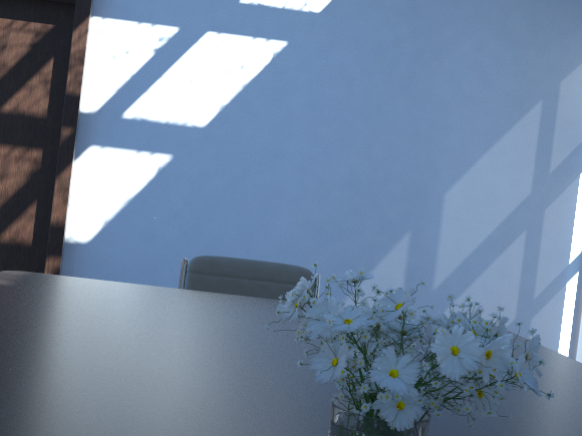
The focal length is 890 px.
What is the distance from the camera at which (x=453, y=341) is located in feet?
3.14

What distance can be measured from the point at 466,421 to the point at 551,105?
16.0 ft

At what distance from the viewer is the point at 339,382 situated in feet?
3.52

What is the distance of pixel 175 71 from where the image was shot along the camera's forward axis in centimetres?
589

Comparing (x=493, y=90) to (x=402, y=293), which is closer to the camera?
(x=402, y=293)

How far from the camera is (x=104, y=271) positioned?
5.88 metres

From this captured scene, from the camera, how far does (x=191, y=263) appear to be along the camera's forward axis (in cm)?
349

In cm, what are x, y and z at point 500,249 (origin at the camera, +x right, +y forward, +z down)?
(143, 622, 21)

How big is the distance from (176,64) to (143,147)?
597 millimetres

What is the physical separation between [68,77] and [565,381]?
13.9 ft

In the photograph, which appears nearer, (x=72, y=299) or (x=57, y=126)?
(x=72, y=299)

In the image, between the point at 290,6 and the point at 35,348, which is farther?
the point at 290,6

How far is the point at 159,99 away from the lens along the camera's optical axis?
19.3 feet

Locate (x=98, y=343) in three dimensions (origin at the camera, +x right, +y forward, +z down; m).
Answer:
(-0.44, 1.99, 0.28)

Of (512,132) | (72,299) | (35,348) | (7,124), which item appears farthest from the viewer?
(512,132)

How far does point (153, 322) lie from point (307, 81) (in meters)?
3.84

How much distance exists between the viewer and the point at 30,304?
2425 millimetres

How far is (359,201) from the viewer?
240 inches

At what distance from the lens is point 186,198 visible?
5.93 meters

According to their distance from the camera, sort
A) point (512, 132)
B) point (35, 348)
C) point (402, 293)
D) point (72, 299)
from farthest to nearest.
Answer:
point (512, 132) → point (72, 299) → point (35, 348) → point (402, 293)

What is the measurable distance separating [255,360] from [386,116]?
4.23 meters

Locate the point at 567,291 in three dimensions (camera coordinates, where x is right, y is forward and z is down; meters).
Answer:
(1.90, 6.29, 0.50)

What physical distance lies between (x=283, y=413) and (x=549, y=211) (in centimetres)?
502
